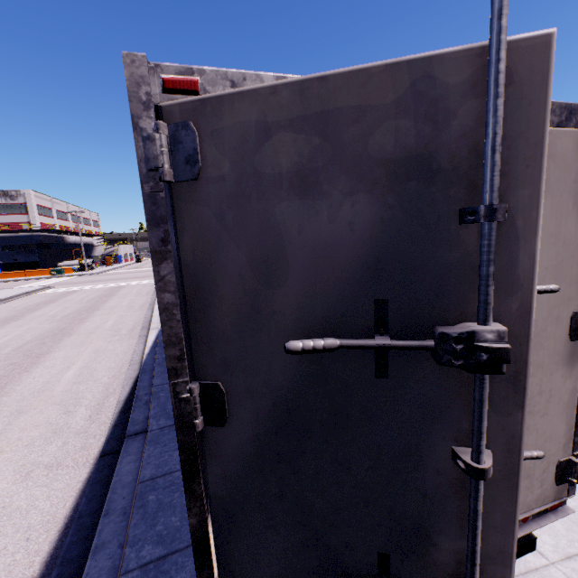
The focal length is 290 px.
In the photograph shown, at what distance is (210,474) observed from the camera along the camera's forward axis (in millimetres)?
1342

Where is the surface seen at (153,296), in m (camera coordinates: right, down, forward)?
(-9.37, 0.53, 20.05)

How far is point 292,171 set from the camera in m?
1.03

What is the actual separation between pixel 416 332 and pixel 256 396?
0.69 m

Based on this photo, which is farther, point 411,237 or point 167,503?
point 167,503

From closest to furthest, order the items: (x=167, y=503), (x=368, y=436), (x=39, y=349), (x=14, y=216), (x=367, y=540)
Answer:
(x=368, y=436) → (x=367, y=540) → (x=167, y=503) → (x=39, y=349) → (x=14, y=216)

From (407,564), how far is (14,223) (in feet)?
234

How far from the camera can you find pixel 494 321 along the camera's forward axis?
3.20 ft

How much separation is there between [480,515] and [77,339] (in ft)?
45.4

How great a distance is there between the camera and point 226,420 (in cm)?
126

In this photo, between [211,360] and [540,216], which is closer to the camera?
[540,216]

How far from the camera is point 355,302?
106cm

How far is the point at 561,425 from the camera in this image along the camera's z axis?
6.72 ft

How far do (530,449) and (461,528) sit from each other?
134 cm

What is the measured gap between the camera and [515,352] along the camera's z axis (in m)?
0.98

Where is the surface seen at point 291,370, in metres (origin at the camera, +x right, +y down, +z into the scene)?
(0.01, 0.33, 1.16)

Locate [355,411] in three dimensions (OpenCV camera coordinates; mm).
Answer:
(261, 481, 1137)

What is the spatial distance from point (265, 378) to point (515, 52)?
4.42 feet

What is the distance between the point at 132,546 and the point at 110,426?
2972mm

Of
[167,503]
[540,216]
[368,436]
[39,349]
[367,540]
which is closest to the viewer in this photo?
[540,216]

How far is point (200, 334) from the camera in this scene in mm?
1224

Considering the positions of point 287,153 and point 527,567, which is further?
point 527,567

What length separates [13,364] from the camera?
915 centimetres
